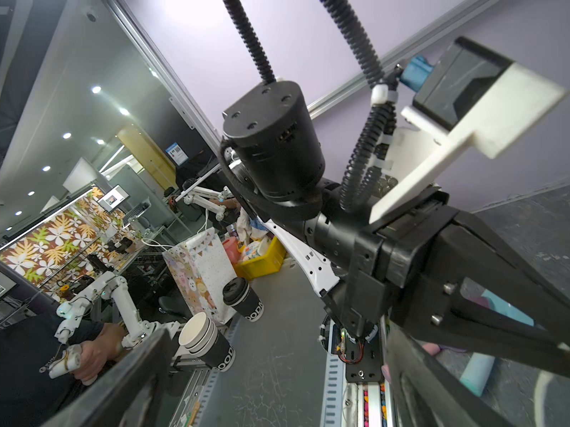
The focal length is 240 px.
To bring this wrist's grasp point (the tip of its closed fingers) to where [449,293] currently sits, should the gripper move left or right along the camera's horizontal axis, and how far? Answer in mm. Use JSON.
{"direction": "right", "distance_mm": 90}

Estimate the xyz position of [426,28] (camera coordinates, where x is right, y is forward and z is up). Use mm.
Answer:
(265, 447, 326)

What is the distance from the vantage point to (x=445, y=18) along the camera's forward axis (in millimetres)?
431

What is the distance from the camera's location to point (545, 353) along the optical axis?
117mm

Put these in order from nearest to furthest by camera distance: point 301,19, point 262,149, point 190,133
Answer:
point 262,149 < point 301,19 < point 190,133

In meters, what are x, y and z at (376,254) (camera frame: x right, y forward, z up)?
(0.046, 0.123, -0.019)

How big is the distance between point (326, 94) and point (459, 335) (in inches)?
20.33

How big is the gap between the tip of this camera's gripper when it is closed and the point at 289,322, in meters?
0.614

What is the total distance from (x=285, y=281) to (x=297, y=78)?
56.6cm

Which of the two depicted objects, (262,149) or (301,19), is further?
(301,19)

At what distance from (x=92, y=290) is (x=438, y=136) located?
3.446 ft

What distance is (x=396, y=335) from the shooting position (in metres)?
0.089

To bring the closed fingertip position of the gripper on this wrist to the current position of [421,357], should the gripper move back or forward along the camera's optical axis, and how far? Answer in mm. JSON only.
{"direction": "back", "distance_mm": 19}

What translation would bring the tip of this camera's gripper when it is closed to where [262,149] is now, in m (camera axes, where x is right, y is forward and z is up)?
(-0.010, 0.050, 0.084)

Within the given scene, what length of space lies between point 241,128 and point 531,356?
0.187m

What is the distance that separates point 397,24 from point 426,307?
1.750 ft

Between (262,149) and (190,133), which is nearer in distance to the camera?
(262,149)

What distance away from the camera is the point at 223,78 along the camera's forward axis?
60.9cm

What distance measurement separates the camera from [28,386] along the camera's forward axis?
2.320 feet

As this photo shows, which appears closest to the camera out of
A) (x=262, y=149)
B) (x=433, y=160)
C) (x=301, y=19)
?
(x=433, y=160)

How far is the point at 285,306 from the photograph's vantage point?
0.719 m

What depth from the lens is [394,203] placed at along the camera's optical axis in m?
0.134

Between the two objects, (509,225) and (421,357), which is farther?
(509,225)

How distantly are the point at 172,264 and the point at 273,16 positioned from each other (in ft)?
2.550

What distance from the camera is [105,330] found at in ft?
2.904

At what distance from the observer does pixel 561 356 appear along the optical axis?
0.115 meters

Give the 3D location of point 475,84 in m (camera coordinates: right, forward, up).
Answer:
(0.078, 0.099, 0.050)
